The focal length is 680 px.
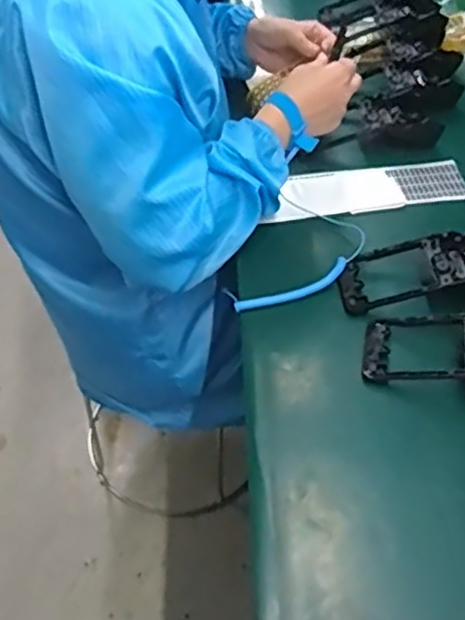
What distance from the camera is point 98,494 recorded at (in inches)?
51.84

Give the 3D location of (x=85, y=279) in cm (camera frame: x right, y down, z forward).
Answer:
(-17.8, -3.6, 82.2)

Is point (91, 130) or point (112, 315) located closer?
point (91, 130)

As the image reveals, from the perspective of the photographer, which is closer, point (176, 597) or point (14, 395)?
point (176, 597)

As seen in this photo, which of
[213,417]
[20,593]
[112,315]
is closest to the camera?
[112,315]

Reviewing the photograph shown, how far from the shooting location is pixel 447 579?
1.738 ft

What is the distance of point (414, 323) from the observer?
0.66 meters

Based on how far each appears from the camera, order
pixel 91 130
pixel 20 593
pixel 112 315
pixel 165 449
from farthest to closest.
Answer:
pixel 165 449 > pixel 20 593 > pixel 112 315 > pixel 91 130

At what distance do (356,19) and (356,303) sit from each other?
56.8 centimetres

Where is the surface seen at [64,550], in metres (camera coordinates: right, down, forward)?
(-0.304, 0.435, 1.235)

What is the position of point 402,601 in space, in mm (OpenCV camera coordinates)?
(131, 225, 527)

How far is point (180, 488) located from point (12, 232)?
70.2 cm

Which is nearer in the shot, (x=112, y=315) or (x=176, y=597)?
(x=112, y=315)

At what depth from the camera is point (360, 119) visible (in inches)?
34.22

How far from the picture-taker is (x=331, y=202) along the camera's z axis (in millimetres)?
791

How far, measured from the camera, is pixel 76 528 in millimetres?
1265

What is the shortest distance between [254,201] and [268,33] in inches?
10.68

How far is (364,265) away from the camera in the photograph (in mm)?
724

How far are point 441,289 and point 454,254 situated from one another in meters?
0.05

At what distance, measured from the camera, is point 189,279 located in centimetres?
70.9

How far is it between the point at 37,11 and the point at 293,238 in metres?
0.35

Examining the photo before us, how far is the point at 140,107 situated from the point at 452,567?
1.526ft

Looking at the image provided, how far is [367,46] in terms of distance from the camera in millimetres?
988
